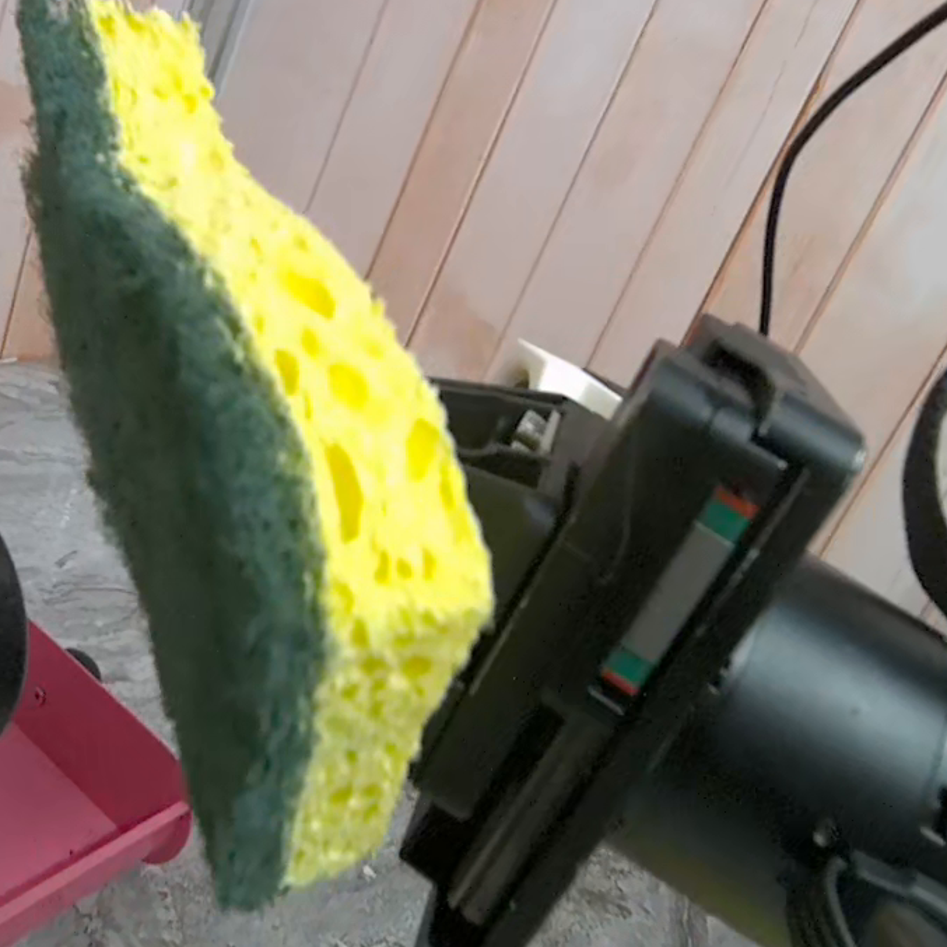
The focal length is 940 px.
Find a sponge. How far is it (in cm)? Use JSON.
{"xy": [255, 404], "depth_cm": 8.6}
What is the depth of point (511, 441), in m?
0.159
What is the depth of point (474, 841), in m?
0.136
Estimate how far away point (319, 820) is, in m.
0.096
